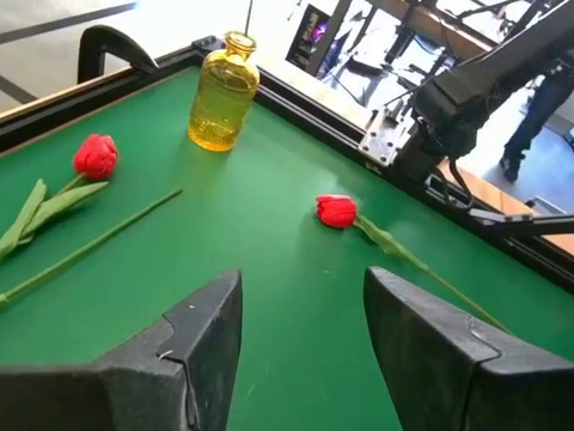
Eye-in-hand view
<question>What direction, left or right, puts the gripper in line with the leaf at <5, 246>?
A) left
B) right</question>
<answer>A)</answer>
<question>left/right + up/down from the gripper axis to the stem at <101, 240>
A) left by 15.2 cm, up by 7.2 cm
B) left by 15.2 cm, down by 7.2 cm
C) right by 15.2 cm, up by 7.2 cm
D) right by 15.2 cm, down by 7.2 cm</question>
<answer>B)</answer>
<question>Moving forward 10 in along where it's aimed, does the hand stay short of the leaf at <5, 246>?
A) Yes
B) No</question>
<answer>B)</answer>
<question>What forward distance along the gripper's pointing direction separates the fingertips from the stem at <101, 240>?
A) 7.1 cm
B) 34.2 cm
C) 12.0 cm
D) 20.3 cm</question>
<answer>D)</answer>
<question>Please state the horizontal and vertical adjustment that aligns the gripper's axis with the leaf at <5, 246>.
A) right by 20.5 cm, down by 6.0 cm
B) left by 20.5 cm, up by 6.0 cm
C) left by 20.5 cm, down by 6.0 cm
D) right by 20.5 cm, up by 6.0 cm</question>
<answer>C)</answer>
